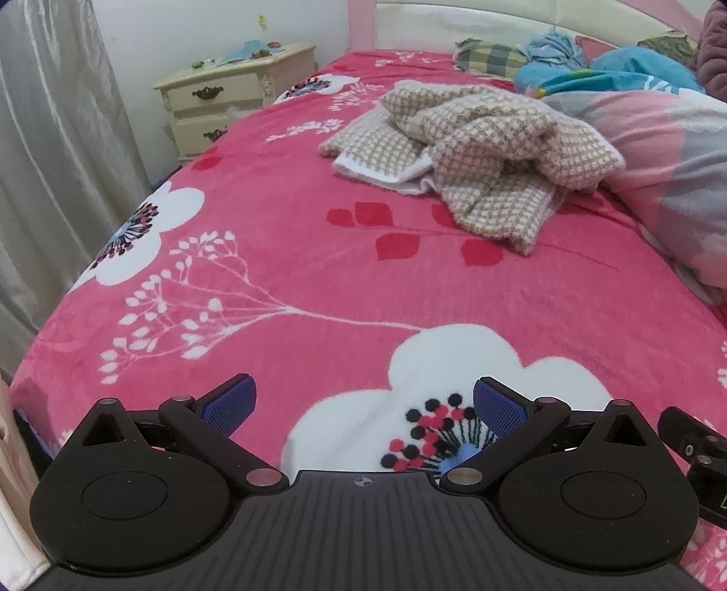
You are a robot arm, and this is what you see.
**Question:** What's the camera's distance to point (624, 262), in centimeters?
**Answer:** 31.2 cm.

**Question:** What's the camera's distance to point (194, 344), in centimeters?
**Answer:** 25.7 cm.

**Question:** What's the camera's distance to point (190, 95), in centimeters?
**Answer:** 95.9 cm.

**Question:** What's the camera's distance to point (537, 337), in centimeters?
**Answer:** 25.8 cm.

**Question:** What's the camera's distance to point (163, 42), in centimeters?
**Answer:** 85.6 cm.

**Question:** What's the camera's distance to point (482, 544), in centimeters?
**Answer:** 4.3 cm.

